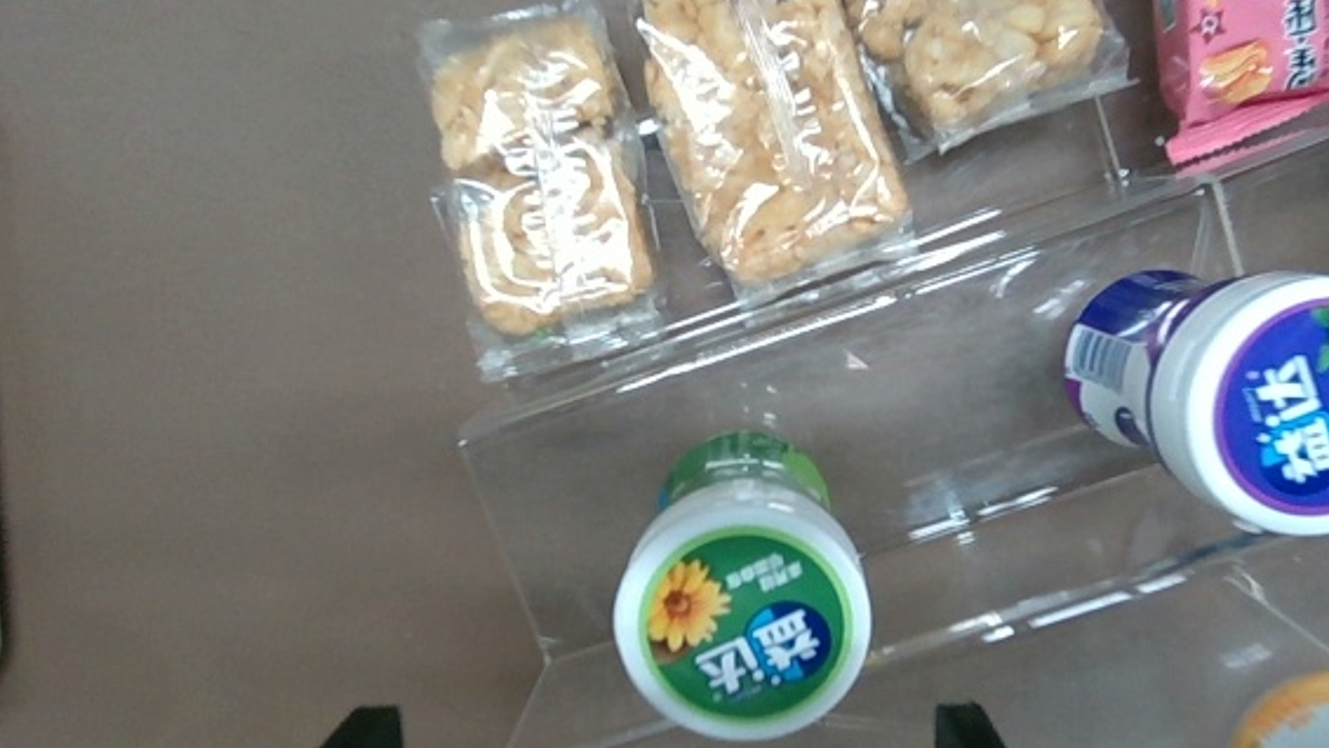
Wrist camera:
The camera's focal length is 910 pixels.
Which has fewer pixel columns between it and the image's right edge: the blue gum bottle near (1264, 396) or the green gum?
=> the blue gum bottle
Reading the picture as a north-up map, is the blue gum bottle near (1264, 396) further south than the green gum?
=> no
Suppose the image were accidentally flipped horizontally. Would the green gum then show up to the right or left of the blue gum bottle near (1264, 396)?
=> right
